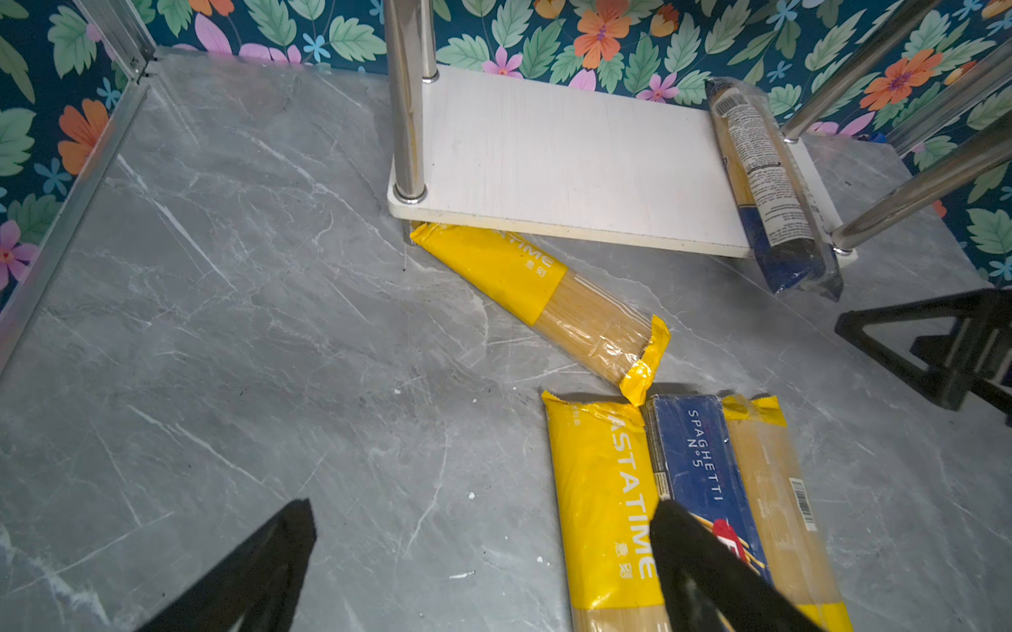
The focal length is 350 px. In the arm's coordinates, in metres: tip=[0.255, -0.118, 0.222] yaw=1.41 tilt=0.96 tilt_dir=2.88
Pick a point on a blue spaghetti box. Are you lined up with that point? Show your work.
Blue spaghetti box: at (693, 462)
Spot straight below the gripper: (440, 522)
Offset right in the picture: about 0.206 m
Offset up in the picture: about 0.041 m
Picture right, in the arm's axes = (cos(yaw), sin(yaw)) = (cos(1.41), sin(1.41)) = (0.160, 0.987)
Picture up, in the arm's axes = (-sin(yaw), cos(yaw)) = (-0.987, 0.160)
Move = offset right * picture right + offset up * picture up = 0.206 * (0.160, 0.987) + 0.041 * (-0.987, 0.160) = (-0.008, 0.210) m
New position = tip + move = (0.255, -0.118) + (-0.008, 0.210) = (0.247, 0.092) m
Length of the move = sqrt((-0.008)^2 + 0.210^2) = 0.210 m
Lined up (within 0.02 m)? 0.210 >= 0.02, so no
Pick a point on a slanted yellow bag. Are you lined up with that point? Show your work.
Slanted yellow bag: at (602, 332)
Spot straight below the gripper: (440, 522)
Offset right in the picture: about 0.143 m
Offset up in the picture: about 0.148 m
Picture right, in the arm's axes = (cos(yaw), sin(yaw)) = (cos(1.41), sin(1.41)) = (0.160, 0.987)
Picture up, in the arm's axes = (-sin(yaw), cos(yaw)) = (-0.987, 0.160)
Move = offset right * picture right + offset up * picture up = 0.143 * (0.160, 0.987) + 0.148 * (-0.987, 0.160) = (-0.123, 0.165) m
New position = tip + move = (0.255, -0.118) + (-0.123, 0.165) = (0.132, 0.047) m
Length of the move = sqrt((-0.123)^2 + 0.165^2) = 0.206 m
Lined up (within 0.02 m)? 0.206 >= 0.02, so no
